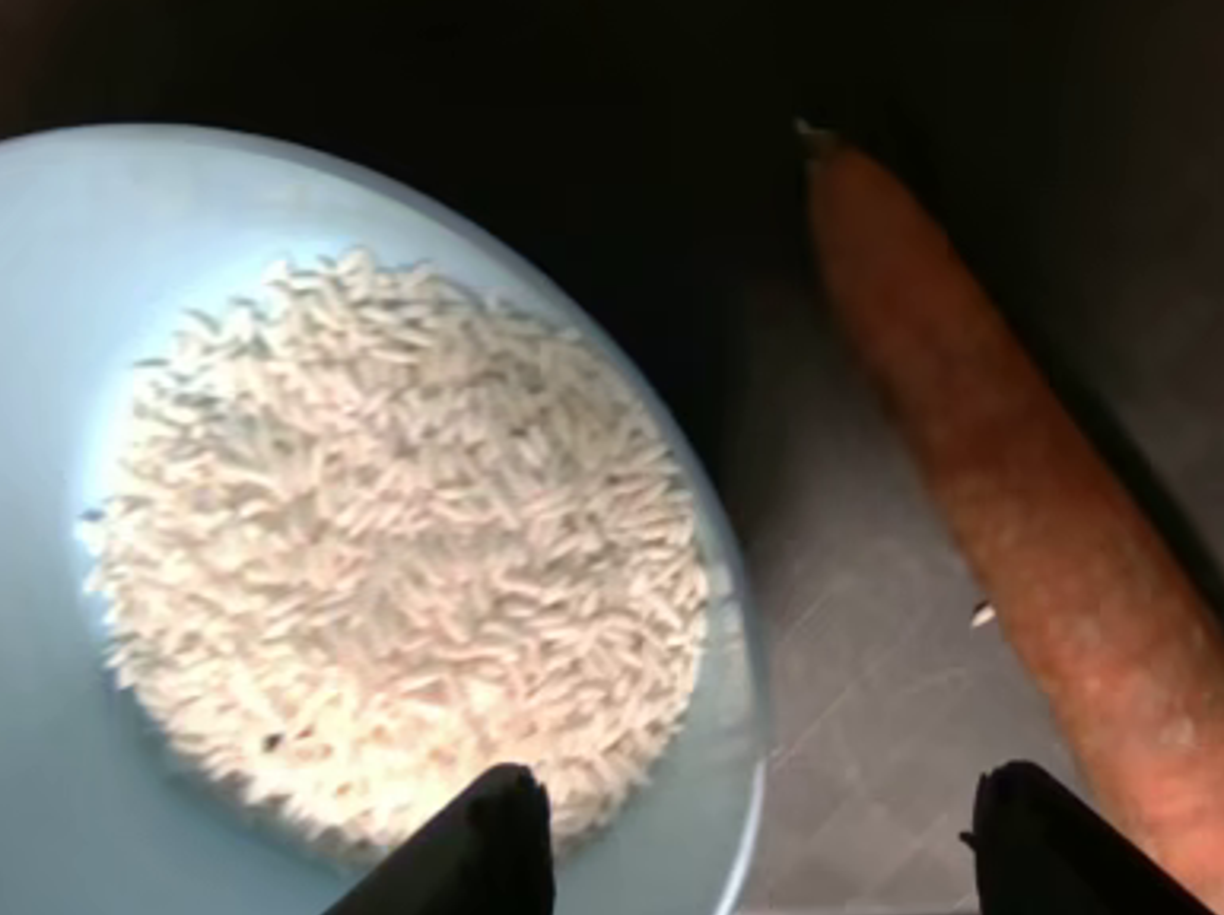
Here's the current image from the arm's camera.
### If a gradient fades the image to black at its bottom edge, which of the orange carrot or the rice would be dimmed more?
the orange carrot

### If x-coordinates increased from the right edge toward the left edge, would the rice have a higher x-coordinate than the orange carrot?
yes

### Tap the rice on its left side, camera view. Does the rice end up closer or farther, relative to the orange carrot?
closer

### If the photo is revealed on screen with a downward wipe, which of the orange carrot or the rice shows up first?
the rice

### Should a planner that only sees the right half of the picture be able to grasp the bowl at <39, 884>?
no

